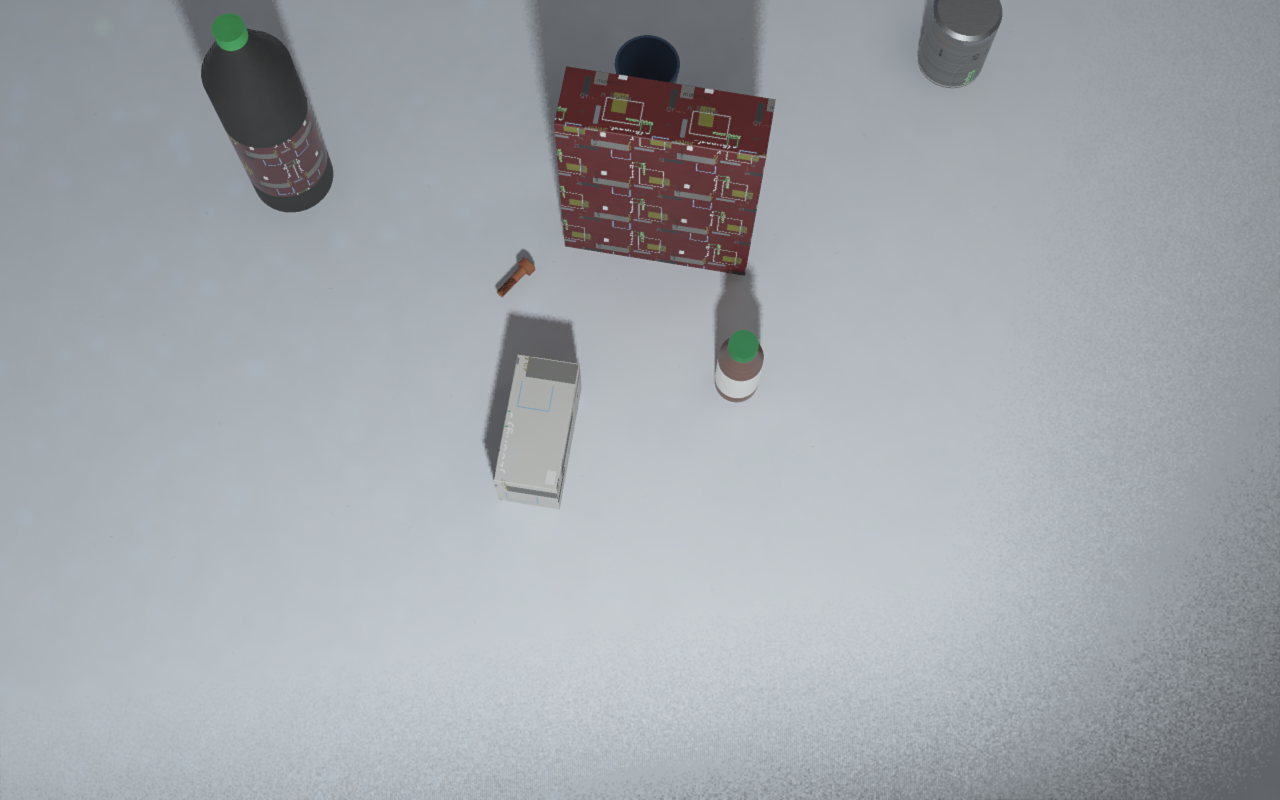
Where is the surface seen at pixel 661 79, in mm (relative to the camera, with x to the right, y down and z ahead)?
(23, -349, 1798)

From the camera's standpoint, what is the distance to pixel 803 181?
181.2 centimetres

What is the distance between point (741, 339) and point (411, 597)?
422mm

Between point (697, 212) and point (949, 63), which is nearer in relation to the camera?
point (697, 212)

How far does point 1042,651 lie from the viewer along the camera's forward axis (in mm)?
1654

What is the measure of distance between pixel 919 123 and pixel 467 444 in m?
0.61

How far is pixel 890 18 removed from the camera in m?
1.88

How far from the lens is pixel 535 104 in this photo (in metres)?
1.84

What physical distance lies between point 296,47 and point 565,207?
1.334 ft

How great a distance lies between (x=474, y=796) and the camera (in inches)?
63.26

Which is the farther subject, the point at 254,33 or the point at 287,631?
the point at 287,631

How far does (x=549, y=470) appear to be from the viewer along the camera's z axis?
5.342 feet

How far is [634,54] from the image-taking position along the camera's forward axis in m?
1.76

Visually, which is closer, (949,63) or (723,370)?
(723,370)

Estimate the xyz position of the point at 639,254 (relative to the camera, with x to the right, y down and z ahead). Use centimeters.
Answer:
(-0.1, -15.6, 177.0)

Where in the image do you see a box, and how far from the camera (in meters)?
(660, 169), 1.566 meters

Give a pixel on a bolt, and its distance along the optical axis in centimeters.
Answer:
[516,276], 175.9 centimeters

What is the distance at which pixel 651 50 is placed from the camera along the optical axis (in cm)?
175.9

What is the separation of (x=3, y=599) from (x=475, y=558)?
47.5 centimetres
